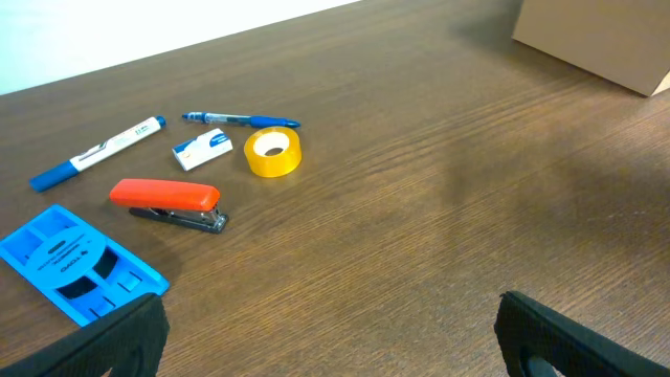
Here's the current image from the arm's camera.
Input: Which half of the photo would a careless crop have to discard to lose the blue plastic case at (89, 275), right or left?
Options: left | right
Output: left
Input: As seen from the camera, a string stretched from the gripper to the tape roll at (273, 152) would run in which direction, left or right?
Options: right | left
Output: left
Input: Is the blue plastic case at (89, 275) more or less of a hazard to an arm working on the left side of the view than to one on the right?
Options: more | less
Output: more
